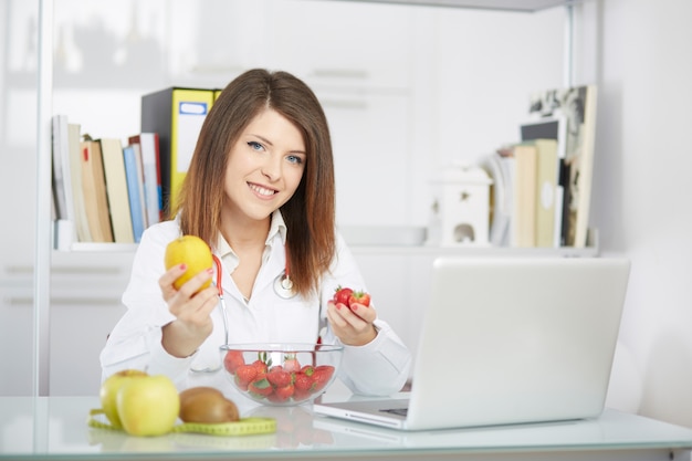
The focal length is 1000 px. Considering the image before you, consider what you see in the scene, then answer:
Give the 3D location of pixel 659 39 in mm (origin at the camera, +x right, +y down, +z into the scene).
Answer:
(732, -447, 2342)

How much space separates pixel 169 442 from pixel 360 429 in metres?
0.27

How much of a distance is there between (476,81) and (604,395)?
2849 mm

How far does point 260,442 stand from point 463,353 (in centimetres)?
31

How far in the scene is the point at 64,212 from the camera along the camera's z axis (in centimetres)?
228

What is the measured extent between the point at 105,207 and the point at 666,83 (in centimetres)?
133

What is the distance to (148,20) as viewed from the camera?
3.92 meters

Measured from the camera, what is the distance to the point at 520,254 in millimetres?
3029

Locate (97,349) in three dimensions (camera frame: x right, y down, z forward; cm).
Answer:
(-95, 46, 384)

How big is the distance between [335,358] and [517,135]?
9.44 feet

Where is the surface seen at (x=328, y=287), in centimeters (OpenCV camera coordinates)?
(-4, 12, 217)

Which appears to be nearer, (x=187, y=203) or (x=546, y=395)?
(x=546, y=395)

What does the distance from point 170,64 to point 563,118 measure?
181 cm

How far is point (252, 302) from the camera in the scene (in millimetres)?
2064

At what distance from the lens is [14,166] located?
3.75 meters

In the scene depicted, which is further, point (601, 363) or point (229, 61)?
point (229, 61)

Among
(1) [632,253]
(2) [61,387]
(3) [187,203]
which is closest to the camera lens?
(3) [187,203]

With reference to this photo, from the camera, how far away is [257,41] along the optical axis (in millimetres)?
3963

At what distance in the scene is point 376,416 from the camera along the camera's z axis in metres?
1.38

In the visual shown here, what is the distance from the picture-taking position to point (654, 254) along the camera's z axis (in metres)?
2.35

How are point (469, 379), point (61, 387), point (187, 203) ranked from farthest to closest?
point (61, 387), point (187, 203), point (469, 379)

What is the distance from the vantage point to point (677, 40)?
2.26m

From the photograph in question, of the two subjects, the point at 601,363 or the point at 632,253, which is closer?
the point at 601,363
